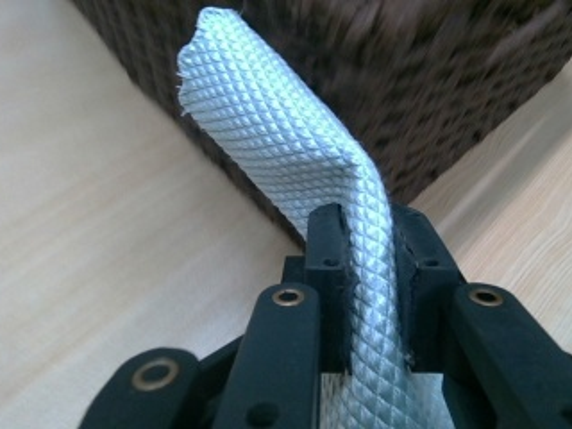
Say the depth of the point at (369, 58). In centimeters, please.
About 11 centimeters from the camera.
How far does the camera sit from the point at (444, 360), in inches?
Its depth is about 3 inches.
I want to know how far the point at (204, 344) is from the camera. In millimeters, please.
I'd estimate 172 millimeters.
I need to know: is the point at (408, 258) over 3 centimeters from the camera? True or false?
True.
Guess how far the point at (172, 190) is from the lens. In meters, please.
That's 0.22 meters.
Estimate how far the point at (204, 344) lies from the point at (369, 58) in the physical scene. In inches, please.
roughly 5 inches
